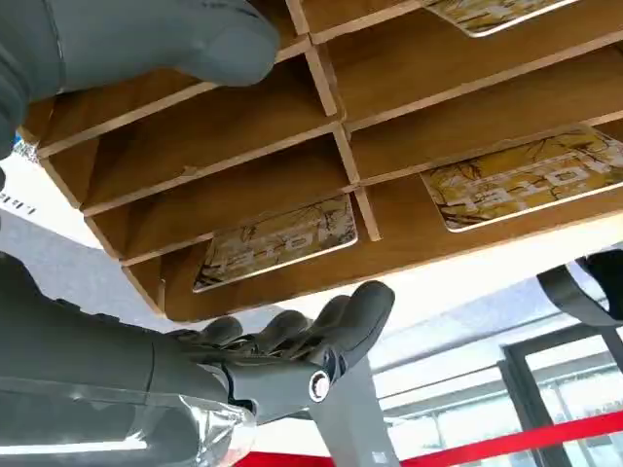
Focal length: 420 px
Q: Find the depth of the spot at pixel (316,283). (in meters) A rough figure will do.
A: Around 0.17 m
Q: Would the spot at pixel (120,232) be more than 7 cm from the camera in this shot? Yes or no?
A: Yes
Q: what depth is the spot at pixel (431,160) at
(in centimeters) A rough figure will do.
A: Around 15 cm
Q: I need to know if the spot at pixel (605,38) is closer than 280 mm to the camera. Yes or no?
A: Yes
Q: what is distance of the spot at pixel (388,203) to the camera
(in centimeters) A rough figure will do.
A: Around 18 cm
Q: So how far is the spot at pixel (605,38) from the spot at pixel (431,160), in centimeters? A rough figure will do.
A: Around 6 cm
